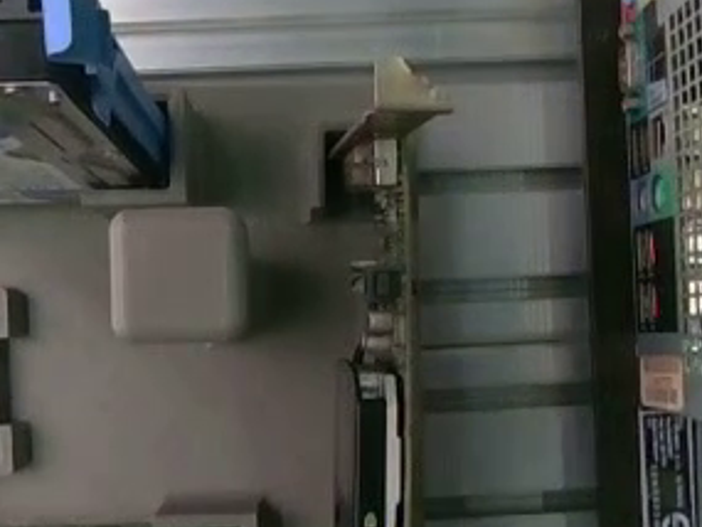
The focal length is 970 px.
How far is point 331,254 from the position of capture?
35.2 centimetres

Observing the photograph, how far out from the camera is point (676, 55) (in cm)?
30.3

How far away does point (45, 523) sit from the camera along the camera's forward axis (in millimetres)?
340

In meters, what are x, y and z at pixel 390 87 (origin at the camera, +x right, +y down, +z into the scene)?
(0.009, -0.041, 0.233)

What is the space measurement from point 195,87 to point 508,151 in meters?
0.115

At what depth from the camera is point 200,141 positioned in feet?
1.142

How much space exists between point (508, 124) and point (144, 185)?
0.136 meters

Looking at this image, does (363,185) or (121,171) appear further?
(363,185)

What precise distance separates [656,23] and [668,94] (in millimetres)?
25

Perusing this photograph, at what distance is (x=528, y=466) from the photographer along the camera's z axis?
1.160 feet

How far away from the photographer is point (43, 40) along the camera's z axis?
200mm

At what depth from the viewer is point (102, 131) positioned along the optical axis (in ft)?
0.786

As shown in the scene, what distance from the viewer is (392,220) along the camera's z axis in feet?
0.922

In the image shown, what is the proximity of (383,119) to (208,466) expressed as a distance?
0.158 meters

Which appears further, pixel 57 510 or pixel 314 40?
pixel 314 40

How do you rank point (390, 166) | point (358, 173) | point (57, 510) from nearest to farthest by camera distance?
1. point (390, 166)
2. point (358, 173)
3. point (57, 510)

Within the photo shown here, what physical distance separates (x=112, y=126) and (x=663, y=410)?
0.196 meters

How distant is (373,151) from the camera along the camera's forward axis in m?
0.280

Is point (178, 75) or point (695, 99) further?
point (178, 75)

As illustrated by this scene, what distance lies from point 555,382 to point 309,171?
122 millimetres

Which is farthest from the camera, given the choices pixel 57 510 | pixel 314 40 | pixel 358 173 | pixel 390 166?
pixel 314 40

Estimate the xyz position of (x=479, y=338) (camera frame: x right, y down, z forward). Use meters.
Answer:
(0.047, 0.028, 0.357)

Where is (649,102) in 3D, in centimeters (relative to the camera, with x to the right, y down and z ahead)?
(9.7, -5.2, 32.5)
